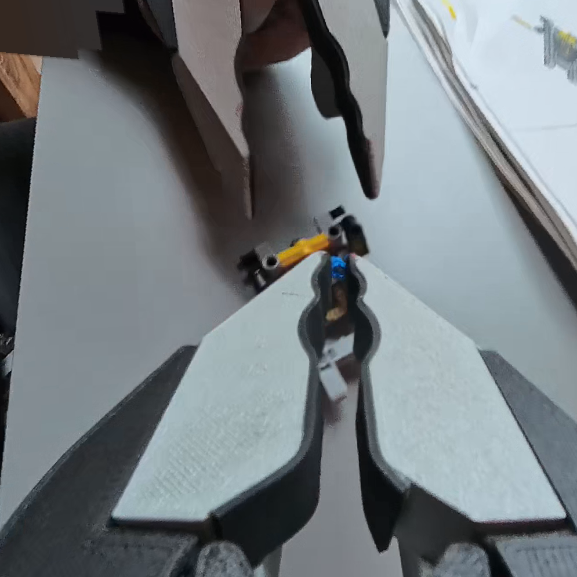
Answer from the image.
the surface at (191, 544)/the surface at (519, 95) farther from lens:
The surface at (519, 95).
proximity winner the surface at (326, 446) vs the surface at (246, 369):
The surface at (246, 369).
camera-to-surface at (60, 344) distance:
0.217 meters.
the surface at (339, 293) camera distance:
0.127 meters.
